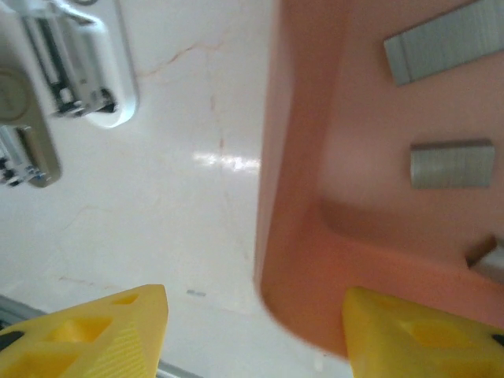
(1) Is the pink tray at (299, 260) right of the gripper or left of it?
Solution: right
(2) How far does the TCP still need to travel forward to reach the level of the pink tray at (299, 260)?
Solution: about 0.7 inches
